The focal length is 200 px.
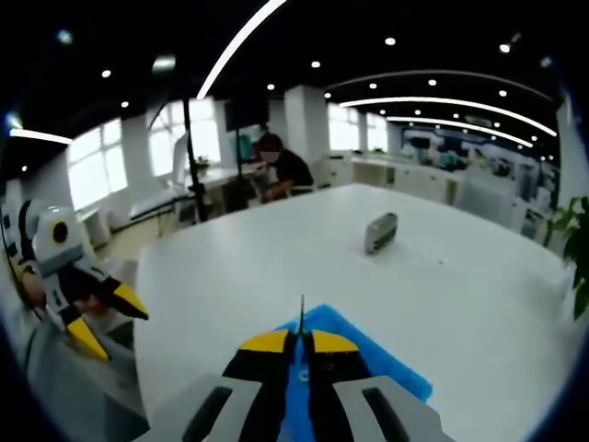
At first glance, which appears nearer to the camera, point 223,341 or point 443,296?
point 223,341

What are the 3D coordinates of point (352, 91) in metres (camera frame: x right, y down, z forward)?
(1.358, -3.511, 3.690)

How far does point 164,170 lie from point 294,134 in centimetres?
265.6

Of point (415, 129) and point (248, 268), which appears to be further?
point (415, 129)

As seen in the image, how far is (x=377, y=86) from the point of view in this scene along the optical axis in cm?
313.5

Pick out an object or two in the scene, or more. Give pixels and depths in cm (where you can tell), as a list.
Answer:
- tweezers [301, 318]
- container [377, 364]: 16.0 cm

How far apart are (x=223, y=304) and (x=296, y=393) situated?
0.197m

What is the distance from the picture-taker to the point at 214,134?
3.393m

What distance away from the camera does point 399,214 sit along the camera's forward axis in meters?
0.644

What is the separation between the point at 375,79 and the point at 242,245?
439.1 cm

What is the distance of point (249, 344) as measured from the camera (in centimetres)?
8.1

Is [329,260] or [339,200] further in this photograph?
[339,200]

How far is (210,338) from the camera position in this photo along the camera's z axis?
0.236 metres

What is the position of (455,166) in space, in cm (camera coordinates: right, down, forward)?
(375.8, -163.9, 330.4)

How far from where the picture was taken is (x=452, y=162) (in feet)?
10.933

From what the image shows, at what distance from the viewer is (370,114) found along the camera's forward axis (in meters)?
4.944

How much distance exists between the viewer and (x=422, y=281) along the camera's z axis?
31.6 cm

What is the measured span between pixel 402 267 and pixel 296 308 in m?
0.237
